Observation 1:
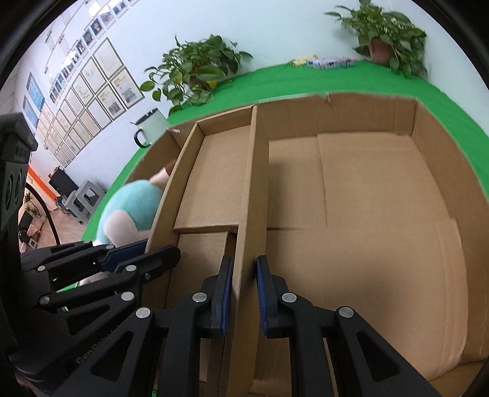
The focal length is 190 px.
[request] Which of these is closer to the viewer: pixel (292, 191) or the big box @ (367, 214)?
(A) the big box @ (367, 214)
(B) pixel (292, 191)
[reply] (A) the big box @ (367, 214)
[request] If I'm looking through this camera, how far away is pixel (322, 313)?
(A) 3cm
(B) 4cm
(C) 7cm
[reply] (C) 7cm
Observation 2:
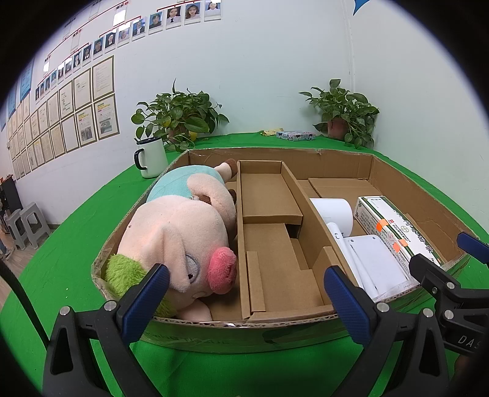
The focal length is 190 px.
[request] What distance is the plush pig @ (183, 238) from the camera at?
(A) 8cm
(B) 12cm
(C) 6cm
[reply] (B) 12cm
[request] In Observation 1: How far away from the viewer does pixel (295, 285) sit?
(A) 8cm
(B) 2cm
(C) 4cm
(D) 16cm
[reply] (D) 16cm
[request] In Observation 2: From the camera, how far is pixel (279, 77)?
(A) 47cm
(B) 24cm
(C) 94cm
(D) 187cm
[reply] (C) 94cm
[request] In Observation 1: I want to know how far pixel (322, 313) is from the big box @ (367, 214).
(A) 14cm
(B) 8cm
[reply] (A) 14cm
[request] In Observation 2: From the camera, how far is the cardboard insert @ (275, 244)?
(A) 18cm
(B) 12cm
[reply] (A) 18cm
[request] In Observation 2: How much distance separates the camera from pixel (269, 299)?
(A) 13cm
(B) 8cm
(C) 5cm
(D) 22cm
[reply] (A) 13cm
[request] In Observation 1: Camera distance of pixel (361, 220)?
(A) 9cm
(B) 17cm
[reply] (B) 17cm
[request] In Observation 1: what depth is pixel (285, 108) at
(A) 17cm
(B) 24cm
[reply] (B) 24cm
